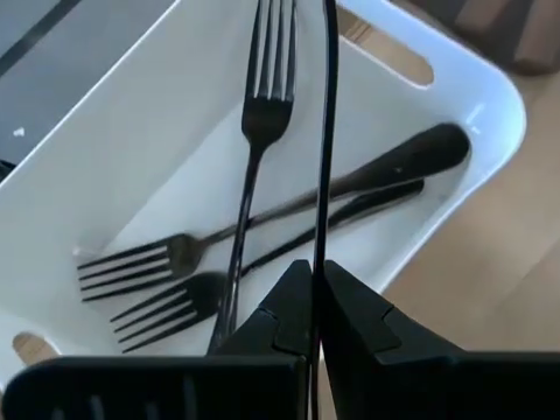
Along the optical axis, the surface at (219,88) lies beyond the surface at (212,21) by 3 cm.
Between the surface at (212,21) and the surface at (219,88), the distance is 4 cm.
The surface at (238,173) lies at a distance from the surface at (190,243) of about 5 cm.
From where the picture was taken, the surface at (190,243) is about 21 cm away.
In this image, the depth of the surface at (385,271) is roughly 19 cm.
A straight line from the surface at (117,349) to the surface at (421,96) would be 19 cm long.
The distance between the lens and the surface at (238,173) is 21 cm.
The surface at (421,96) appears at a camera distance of 16 cm.
